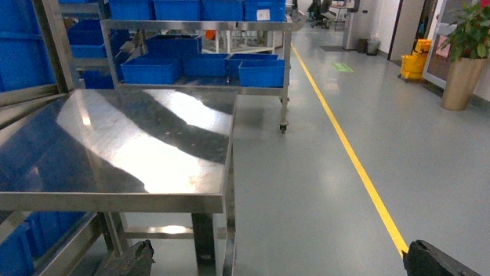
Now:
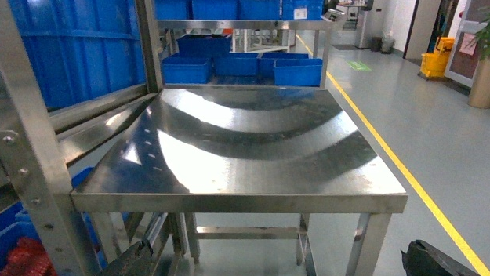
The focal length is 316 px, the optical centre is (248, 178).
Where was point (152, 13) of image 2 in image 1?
[56, 13]
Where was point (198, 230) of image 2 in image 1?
[129, 230]
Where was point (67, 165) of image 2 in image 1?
out of view
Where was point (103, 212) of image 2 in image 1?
out of view
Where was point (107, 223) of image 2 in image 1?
out of view
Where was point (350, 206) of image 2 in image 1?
[167, 205]
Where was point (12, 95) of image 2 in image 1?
out of view
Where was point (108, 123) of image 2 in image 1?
out of view
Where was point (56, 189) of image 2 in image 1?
out of view
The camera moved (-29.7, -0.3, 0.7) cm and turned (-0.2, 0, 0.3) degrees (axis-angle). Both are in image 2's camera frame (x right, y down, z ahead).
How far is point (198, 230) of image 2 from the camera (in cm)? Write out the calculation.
In image 1: (129, 230)
Lens distortion: small
With the camera's turn undone = (129, 230) rotated by (0.2, 0, -0.3) degrees = (129, 229)
Shift in x = 129 - 198 = -69 px
Pixels from centre = 129 - 248 = -119 px
Depth = (focal length * move right - pixels from centre * move ahead) / shift = (316 * (-29.7) - (-119) * 0.7) / (-69) = (-9385.2 - (-83.3)) / (-69) = -9301.9 / (-69) = 134.8 cm
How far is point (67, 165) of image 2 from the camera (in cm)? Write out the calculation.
In image 1: out of view, so can't triangulate
Depth by eye ≈ 51.3 cm
